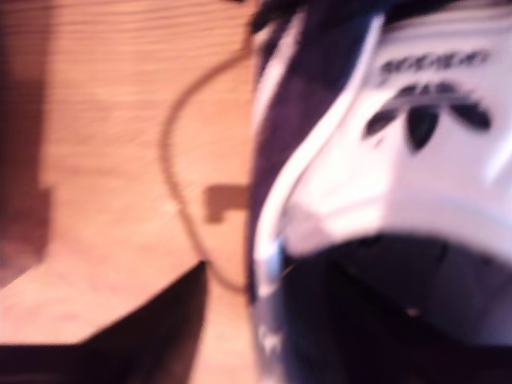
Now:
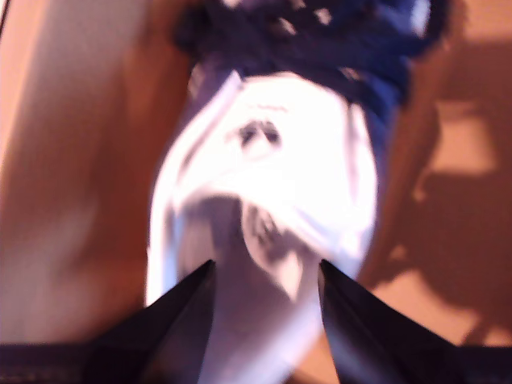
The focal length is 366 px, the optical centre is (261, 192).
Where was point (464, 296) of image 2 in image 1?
out of view
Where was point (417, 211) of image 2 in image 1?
out of view
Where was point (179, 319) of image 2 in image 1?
on the gripper
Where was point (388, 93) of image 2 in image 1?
out of view
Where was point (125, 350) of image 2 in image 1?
on the gripper
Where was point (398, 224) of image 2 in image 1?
out of view
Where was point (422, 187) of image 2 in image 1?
out of view
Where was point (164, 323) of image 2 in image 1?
on the gripper
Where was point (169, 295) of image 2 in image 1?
on the gripper
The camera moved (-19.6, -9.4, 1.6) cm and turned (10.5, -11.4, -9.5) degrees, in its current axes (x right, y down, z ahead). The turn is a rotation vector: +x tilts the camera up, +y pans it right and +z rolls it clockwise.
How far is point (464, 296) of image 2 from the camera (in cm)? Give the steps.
Same point in image 1: out of view, so can't triangulate
Depth ≈ 18.8 cm
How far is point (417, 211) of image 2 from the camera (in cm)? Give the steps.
Same point in image 1: out of view, so can't triangulate
Depth ≈ 19.6 cm
